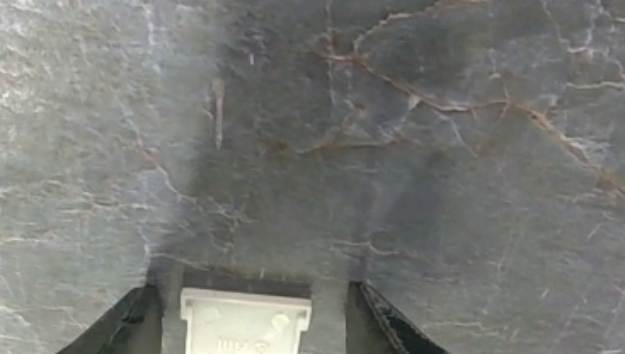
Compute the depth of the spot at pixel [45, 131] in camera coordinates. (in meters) 0.13 meters
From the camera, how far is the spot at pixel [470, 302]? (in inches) 6 inches
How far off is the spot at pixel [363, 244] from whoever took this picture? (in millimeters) 147 millimeters
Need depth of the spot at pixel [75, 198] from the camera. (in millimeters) 140 millimeters
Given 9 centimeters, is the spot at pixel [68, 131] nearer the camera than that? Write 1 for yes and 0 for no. 0
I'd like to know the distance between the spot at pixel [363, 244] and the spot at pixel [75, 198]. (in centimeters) 6 centimeters
